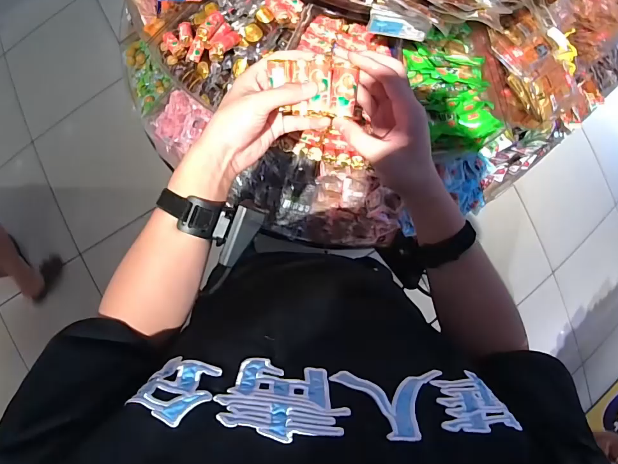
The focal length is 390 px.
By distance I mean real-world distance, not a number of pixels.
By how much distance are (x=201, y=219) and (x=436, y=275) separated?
0.26 meters

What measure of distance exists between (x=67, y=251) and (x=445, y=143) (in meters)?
1.51

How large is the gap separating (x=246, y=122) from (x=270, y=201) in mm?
516

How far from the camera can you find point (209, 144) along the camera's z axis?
1.170 feet

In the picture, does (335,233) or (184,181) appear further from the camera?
(335,233)

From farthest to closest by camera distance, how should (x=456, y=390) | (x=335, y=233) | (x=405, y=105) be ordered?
(x=335, y=233) > (x=405, y=105) > (x=456, y=390)

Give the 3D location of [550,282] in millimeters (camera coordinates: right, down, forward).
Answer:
(1220, 278, 1696)

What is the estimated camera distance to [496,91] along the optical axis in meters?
0.67

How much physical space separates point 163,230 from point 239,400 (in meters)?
0.19

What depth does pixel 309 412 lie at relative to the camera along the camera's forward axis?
0.24 m

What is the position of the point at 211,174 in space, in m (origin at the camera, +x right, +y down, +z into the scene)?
(-0.093, -0.055, 0.369)

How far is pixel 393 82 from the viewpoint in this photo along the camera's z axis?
1.131ft

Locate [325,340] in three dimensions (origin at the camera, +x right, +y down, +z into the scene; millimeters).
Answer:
(15, 90, 320)

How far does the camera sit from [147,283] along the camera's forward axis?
1.159ft

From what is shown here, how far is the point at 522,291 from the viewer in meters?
1.71

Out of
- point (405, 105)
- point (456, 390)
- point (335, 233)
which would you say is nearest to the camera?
point (456, 390)

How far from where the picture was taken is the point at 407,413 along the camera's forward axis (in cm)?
23.9

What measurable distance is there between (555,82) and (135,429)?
0.82 m

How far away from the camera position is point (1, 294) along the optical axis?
51.70 inches

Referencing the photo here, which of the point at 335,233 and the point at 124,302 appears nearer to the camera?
the point at 124,302

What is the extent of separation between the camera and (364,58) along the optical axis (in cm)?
34.4

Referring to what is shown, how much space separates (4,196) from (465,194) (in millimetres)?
1861
